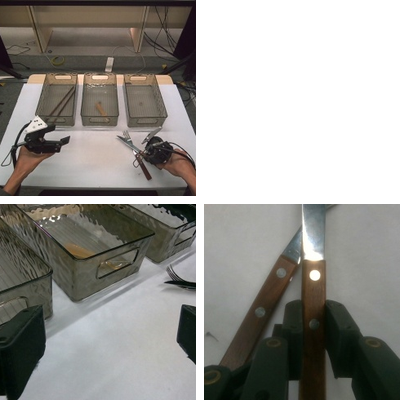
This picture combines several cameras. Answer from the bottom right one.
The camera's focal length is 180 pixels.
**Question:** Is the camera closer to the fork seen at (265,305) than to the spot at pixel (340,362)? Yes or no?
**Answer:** no

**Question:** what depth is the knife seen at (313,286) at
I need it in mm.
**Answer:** approx. 85 mm

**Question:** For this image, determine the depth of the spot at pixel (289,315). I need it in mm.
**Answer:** approx. 80 mm

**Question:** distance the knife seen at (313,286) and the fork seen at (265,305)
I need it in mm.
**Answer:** approx. 38 mm

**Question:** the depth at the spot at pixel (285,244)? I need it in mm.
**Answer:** approx. 119 mm

